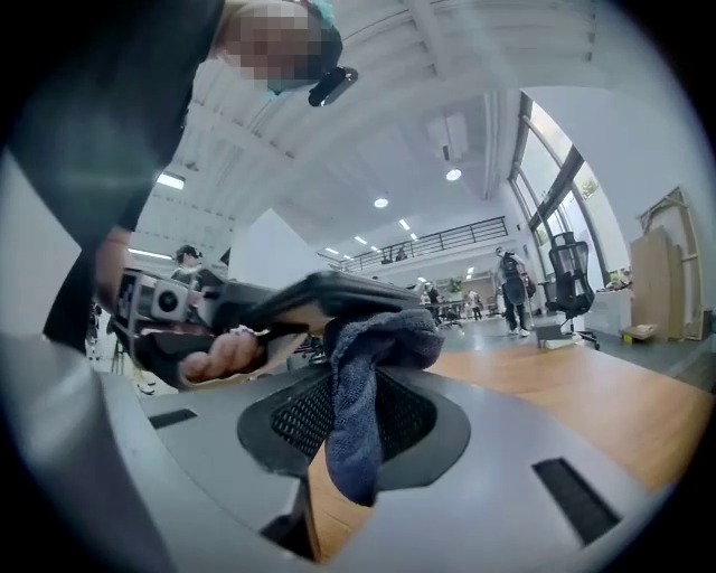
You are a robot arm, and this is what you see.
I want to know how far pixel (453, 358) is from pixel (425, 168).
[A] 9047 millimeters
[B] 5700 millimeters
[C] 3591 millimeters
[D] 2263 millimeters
B
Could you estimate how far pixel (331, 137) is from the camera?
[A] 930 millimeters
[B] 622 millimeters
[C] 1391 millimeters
C
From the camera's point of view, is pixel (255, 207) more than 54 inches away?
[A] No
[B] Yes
B
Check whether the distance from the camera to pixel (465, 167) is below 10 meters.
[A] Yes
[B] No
A
